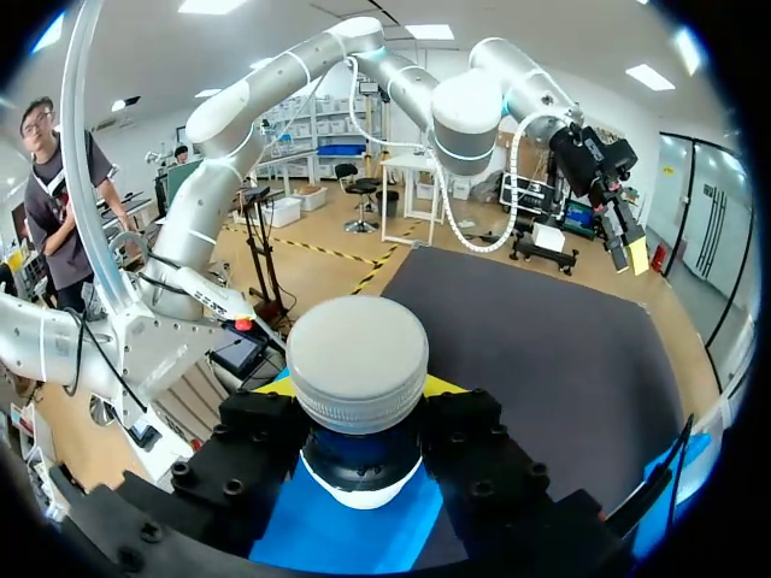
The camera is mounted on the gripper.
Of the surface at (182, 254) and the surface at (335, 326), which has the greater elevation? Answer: The surface at (335, 326).
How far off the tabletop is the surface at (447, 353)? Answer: 0 centimeters.
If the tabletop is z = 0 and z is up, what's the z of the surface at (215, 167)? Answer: 22 centimeters.
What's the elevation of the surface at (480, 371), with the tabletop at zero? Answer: 0 centimeters.
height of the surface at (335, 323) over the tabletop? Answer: 21 centimeters.
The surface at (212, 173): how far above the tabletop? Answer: 21 centimeters.
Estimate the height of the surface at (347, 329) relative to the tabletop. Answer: 21 centimeters.
